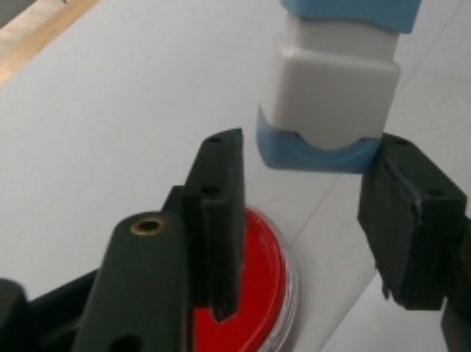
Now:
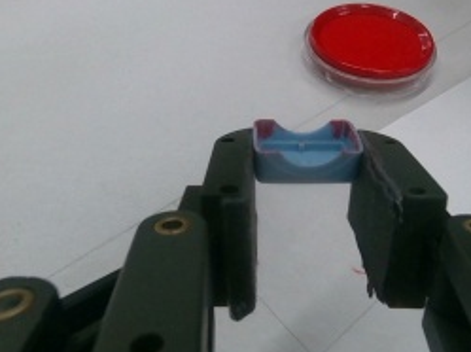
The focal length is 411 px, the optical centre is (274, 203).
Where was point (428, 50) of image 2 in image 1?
[275, 284]
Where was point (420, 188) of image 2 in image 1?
on the gripper
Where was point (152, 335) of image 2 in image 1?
on the gripper
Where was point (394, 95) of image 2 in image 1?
out of view
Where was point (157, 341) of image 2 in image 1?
on the gripper
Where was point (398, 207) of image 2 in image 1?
on the gripper
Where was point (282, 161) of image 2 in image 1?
moved
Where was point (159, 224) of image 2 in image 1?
on the gripper
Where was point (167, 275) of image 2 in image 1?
on the gripper
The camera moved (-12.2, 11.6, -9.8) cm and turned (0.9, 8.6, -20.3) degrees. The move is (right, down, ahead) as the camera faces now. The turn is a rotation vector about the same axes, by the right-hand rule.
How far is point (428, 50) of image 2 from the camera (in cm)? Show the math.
Match in image 1: (275, 284)
Lens distortion: small
Without the rotation = (275, 284) rotated by (-0.9, -8.6, 20.3) degrees = (184, 276)
Parallax in x = 184 - 428 = -244 px
Pixels from centre = 184 - 274 = -90 px
Depth = (focal length * move right - pixels from centre * move ahead) / parallax = (411 * (-12.2) - (-90) * (-9.8)) / (-244) = (-5014.2 - 882) / (-244) = -5896.2 / (-244) = 24.2 cm
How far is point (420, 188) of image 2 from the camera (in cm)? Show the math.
Match in image 1: it moves with the camera, so can't triangulate
Depth ~ 8.3 cm
